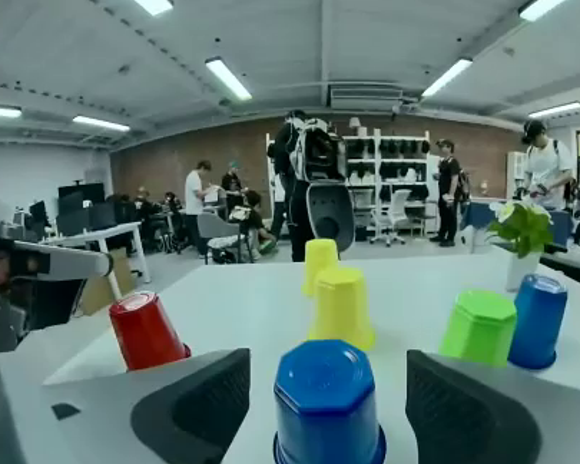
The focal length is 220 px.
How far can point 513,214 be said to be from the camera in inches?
8.36

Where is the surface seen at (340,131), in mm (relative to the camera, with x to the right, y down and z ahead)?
(961, -2056, 4120)

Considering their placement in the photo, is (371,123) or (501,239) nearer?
(501,239)

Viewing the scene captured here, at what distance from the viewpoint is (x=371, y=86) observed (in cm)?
333.8

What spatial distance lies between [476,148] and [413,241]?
2.722 metres

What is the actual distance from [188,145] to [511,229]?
5.484 meters

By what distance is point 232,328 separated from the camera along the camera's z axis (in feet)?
0.868

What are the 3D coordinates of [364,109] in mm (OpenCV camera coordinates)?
(1424, -2503, 3928)

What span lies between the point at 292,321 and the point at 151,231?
503.3 centimetres

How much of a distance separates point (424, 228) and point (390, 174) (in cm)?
120.9

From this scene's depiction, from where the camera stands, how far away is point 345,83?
3245 mm

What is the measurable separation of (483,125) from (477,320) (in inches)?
225.42

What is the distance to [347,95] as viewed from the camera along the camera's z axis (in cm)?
344.0

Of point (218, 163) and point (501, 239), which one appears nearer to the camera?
point (501, 239)

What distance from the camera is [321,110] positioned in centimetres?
415.2

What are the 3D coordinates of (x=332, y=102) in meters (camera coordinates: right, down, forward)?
(0.738, -2.450, 3.731)

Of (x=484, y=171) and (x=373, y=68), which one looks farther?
(x=484, y=171)

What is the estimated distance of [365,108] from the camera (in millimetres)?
3869

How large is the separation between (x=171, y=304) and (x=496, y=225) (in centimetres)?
54.1

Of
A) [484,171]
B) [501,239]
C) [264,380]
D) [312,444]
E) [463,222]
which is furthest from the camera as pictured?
[484,171]

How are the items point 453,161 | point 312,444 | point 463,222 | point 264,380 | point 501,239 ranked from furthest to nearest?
point 453,161
point 463,222
point 501,239
point 264,380
point 312,444

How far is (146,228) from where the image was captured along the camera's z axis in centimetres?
430.2

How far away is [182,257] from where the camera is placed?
3591 millimetres
